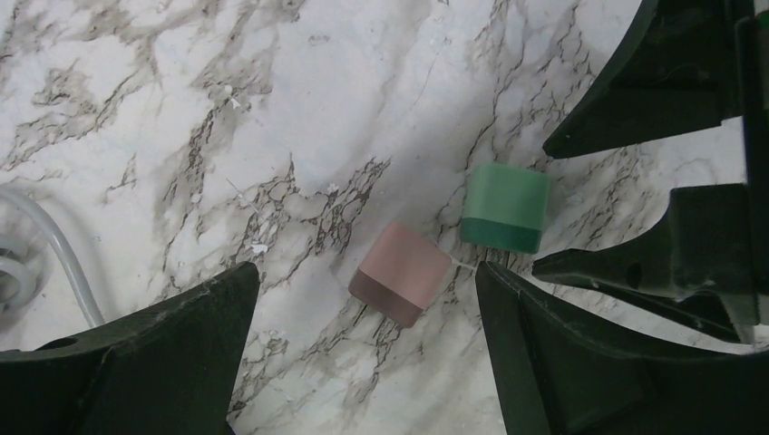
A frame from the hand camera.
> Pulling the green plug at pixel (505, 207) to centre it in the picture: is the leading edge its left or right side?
Left
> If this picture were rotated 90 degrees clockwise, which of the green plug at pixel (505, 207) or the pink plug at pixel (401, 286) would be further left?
The pink plug
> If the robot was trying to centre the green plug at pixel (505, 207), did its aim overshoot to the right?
No
